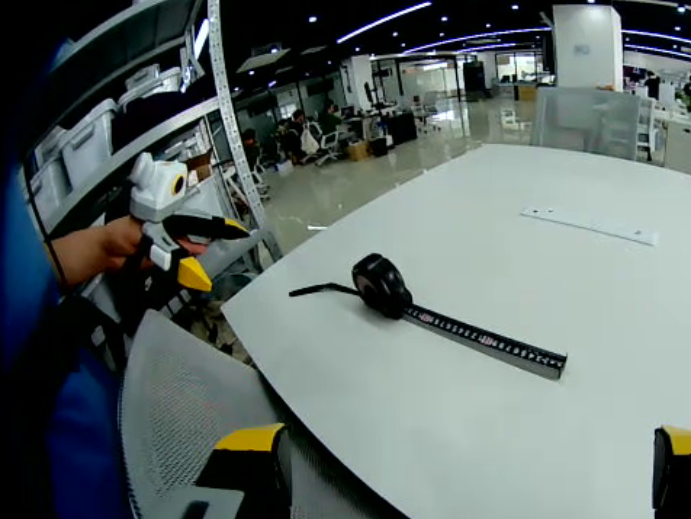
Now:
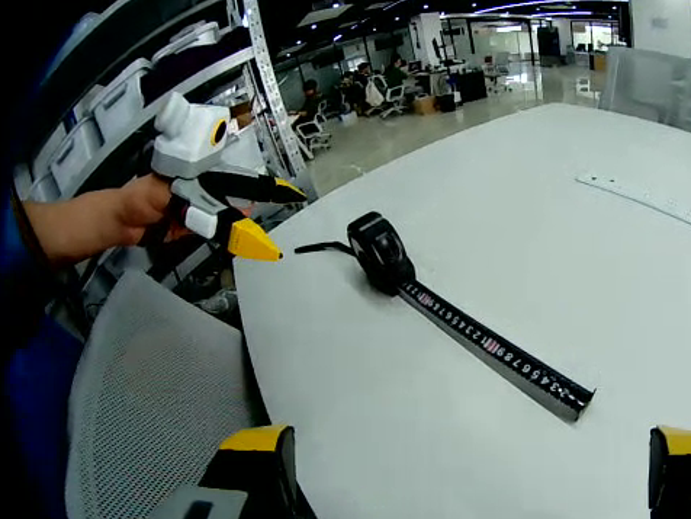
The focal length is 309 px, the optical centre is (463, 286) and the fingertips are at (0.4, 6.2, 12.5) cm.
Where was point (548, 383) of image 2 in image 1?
[533, 357]
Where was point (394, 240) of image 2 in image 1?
[396, 274]
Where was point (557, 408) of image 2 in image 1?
[544, 372]
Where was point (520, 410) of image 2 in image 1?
[517, 380]
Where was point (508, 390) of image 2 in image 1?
[504, 369]
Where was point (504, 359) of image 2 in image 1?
[499, 348]
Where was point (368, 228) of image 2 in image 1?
[374, 267]
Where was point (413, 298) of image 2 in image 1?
[415, 318]
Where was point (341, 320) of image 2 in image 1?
[353, 343]
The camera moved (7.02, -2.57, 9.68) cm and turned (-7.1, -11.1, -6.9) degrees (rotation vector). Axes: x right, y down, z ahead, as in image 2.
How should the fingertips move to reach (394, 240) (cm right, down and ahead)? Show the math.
Same point in image 1: (396, 274)
Lens distortion: small
Corrected for the turn = (396, 274) rotated by (7.1, 11.1, 6.9) degrees = (461, 232)
Disparity in x = 461 - 394 = 67 px
Pixels from centre = 461 - 463 = -2 px
Depth = (focal length · move right - pixels from centre · move ahead) / disparity = (309 · 7.02 - (-2) · 9.68) / 67 = (2169.18 - (-19.36)) / 67 = 2188.54 / 67 = 32.7 cm
Right of the camera ≈ -7.6 cm
Down from the camera ≈ -5.0 cm
From the fingertips = (right, down, depth) - fingertips = (-7.6, -5.0, 32.7) - (0.4, 6.2, 12.5) = (-8.0, -11.2, 20.2) cm
Between the fingers? no
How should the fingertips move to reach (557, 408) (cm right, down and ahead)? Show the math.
Same point in image 1: (544, 372)
Lens distortion: large, but it mostly cancels out here
Corrected for the turn = (544, 372) rotated by (7.1, 11.1, 6.9) degrees = (599, 349)
Disparity in y = 349 - 408 = -59 px
Pixels from centre = 349 - 286 = 63 px
Depth = (focal length · move down - pixels from centre · move ahead) / disparity = (309 · (-2.57) - 63 · 9.68) / (-59) = (-794.13 - 609.84) / (-59) = -1403.97 / (-59) = 23.8 cm
Right of the camera ≈ 7.9 cm
Down from the camera ≈ 10.2 cm
From the fingertips = (right, down, depth) - fingertips = (7.9, 10.2, 23.8) - (0.4, 6.2, 12.5) = (7.5, 4.0, 11.3) cm
Between the fingers? no
